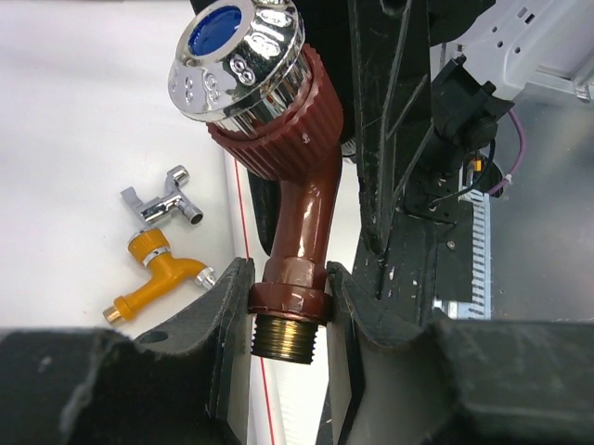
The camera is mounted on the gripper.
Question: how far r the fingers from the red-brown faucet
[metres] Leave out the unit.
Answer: 0.074

